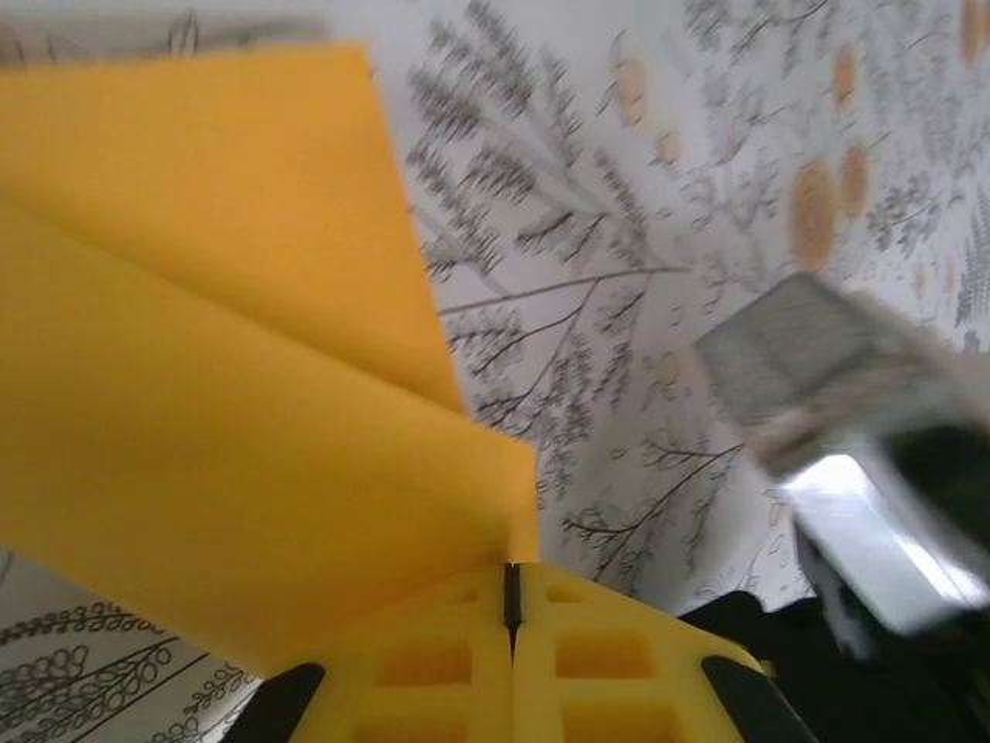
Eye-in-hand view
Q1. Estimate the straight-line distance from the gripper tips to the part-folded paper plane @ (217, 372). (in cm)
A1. 5.4

